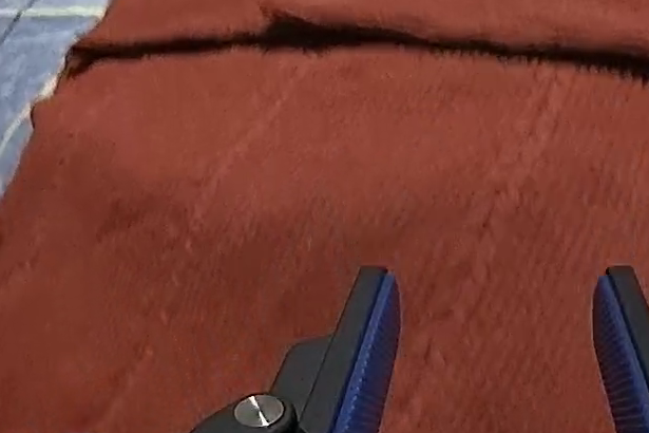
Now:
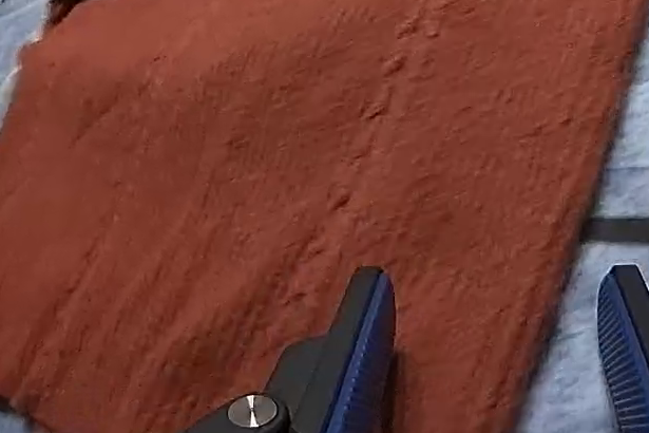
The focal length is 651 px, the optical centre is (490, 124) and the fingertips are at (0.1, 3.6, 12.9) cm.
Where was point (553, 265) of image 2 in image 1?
out of view
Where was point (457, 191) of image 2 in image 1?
[519, 418]
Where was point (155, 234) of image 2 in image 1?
[195, 381]
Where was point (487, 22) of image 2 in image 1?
[556, 238]
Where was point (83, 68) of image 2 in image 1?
[108, 157]
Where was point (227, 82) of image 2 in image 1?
[278, 238]
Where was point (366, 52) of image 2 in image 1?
[429, 241]
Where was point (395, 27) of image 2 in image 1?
[460, 221]
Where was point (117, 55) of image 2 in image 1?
[148, 158]
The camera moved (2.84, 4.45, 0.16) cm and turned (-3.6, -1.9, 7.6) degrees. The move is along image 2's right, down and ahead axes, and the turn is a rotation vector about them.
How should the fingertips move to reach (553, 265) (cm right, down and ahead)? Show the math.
Match in image 1: out of view, so can't triangulate
Depth ≈ 12.9 cm
Right of the camera = (x − centre x) × depth / focal length = (553 − 490) × 12.9 / 651 = 1.2 cm
Down from the camera = (y − centre y) × depth / focal length = (265 − 124) × 12.9 / 651 = 2.8 cm
Offset = (right, down, depth) − fingertips = (1.2, 2.8, 12.9) − (0.1, 3.6, 12.9) = (1.1, -0.8, 0.0) cm
Would closing now pinch that exact spot? yes
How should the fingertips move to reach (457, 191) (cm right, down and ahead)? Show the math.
Match in image 1: (519, 418)
Lens distortion: too large to triangulate
Depth ≈ 14.7 cm
Right of the camera = (x − centre x) × depth / focal length = (457 − 490) × 14.7 / 651 = -0.7 cm
Down from the camera = (y − centre y) × depth / focal length = (191 − 124) × 14.7 / 651 = 1.5 cm
Offset = (right, down, depth) − fingertips = (-0.7, 1.5, 14.7) − (0.1, 3.6, 12.9) = (-0.8, -2.1, 1.8) cm
Would closing now pinch that exact spot? no
